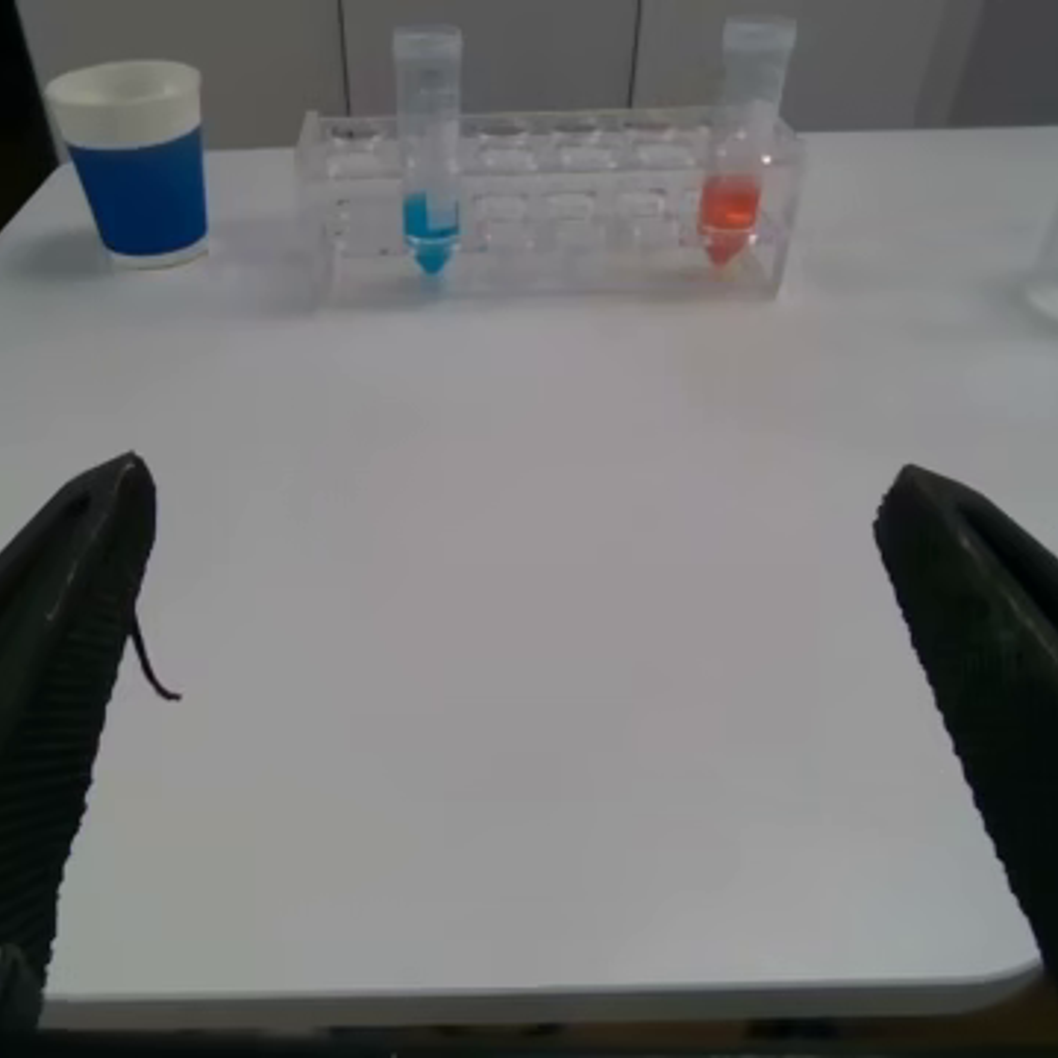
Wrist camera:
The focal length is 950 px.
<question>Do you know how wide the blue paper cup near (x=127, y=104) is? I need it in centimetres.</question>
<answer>6.2 centimetres</answer>
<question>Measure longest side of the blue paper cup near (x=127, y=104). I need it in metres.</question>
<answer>0.108 metres</answer>
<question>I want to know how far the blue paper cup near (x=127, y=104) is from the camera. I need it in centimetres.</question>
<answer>45.8 centimetres</answer>
